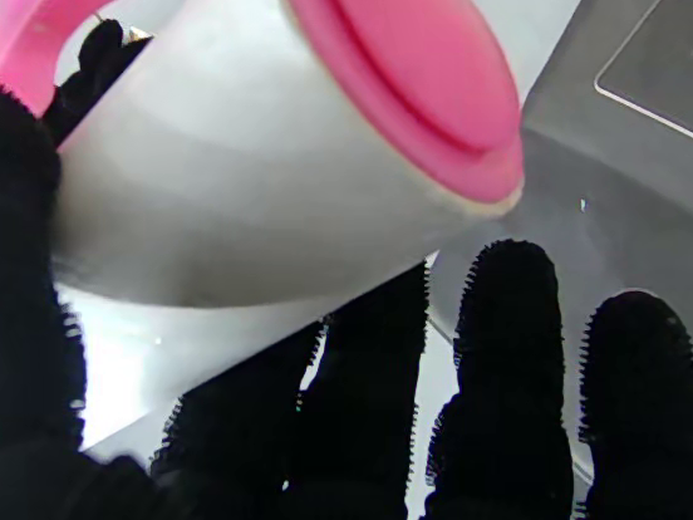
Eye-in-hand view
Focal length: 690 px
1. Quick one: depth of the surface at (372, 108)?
72 millimetres
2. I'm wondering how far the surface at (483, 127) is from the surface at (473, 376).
57 millimetres
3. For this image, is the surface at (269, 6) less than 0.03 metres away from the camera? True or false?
false
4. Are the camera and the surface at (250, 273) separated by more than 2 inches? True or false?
true
